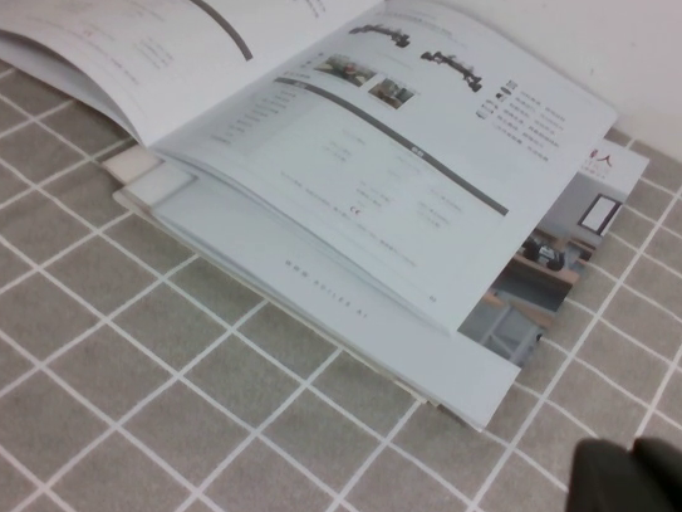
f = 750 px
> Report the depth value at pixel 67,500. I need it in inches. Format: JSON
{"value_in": 12.1}
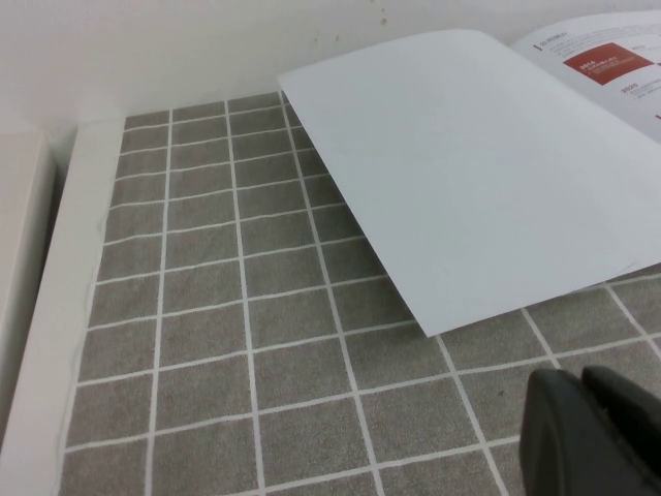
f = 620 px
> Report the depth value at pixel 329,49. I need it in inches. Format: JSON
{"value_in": 21.8}
